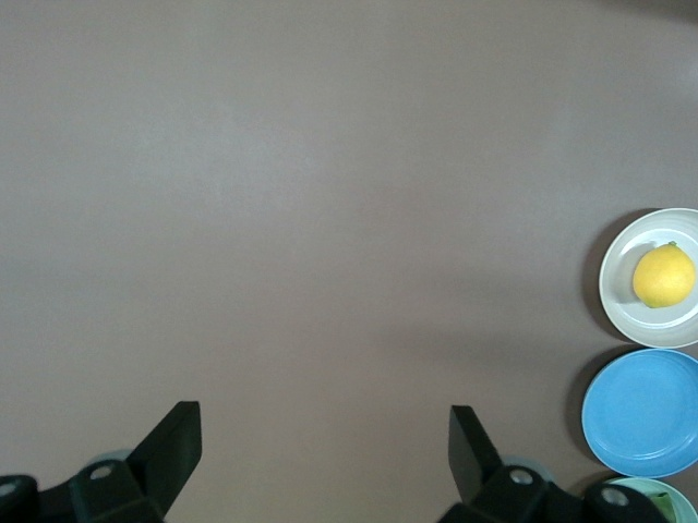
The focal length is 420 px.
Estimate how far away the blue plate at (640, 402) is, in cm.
65.2
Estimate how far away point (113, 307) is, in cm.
63.0
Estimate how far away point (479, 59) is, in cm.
57.7
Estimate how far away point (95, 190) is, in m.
0.609
